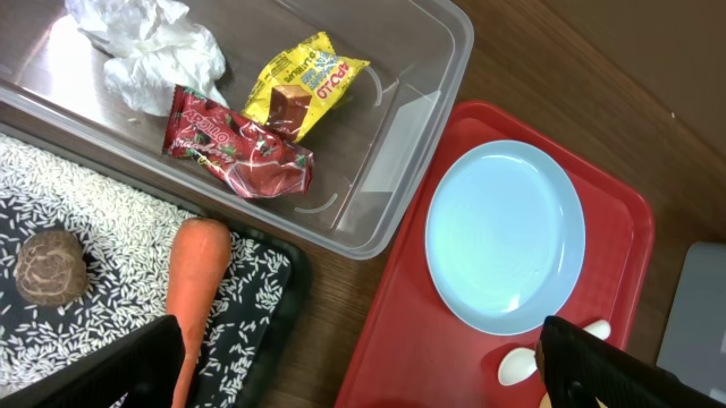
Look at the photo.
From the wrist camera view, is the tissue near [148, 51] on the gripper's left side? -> yes
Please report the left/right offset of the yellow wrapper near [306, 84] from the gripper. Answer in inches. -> 1.6 inches to the left
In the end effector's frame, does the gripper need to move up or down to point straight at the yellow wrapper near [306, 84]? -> up
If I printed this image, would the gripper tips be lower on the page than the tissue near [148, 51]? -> yes
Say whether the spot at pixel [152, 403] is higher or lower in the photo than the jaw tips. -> lower
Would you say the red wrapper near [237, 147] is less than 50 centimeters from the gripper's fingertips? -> yes
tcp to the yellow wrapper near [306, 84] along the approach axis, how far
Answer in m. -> 0.215 meters
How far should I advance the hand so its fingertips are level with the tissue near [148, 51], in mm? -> 190 millimeters
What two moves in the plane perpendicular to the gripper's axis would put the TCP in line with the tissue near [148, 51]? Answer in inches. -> 5.6 inches to the left, 2.3 inches up
